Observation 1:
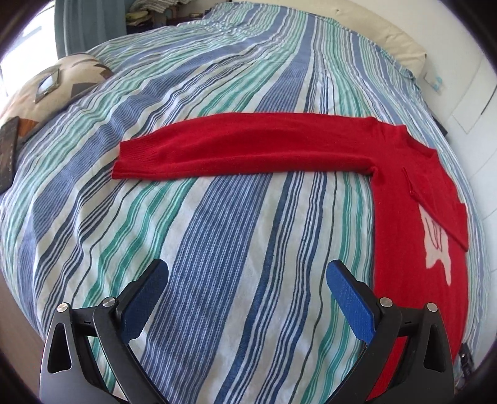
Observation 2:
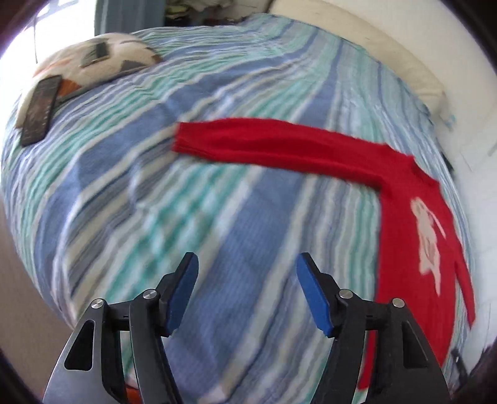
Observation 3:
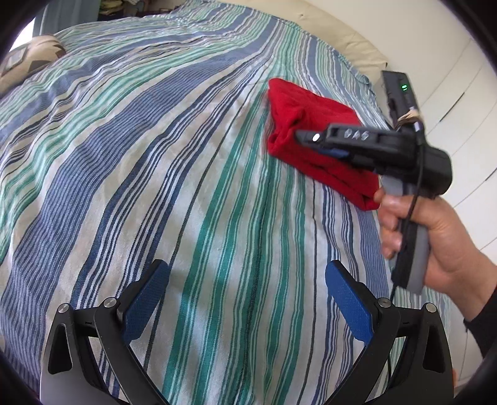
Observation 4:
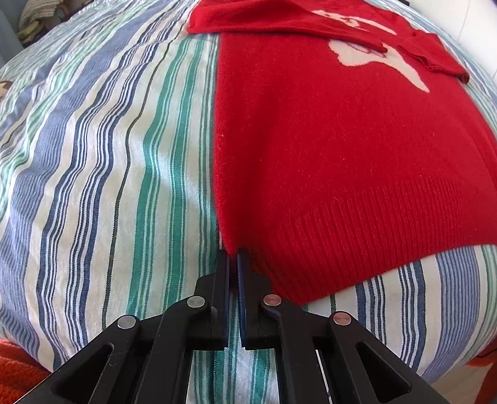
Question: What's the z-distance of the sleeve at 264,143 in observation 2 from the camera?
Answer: 24.0 centimeters

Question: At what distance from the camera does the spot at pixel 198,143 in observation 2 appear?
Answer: 22.5 centimeters

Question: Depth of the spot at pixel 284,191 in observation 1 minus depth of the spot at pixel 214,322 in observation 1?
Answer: 6.5 centimeters

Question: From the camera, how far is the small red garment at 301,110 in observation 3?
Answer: 20.7 centimeters

